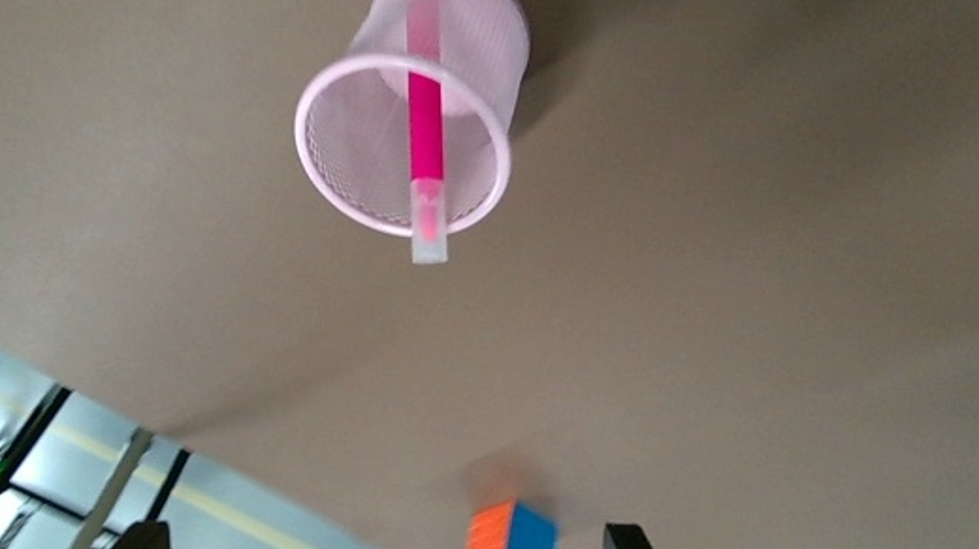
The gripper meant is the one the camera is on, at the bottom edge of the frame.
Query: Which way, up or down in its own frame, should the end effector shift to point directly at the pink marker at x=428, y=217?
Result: It's up in the gripper's frame.
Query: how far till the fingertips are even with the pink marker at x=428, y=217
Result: About 5.9 inches, forward only.
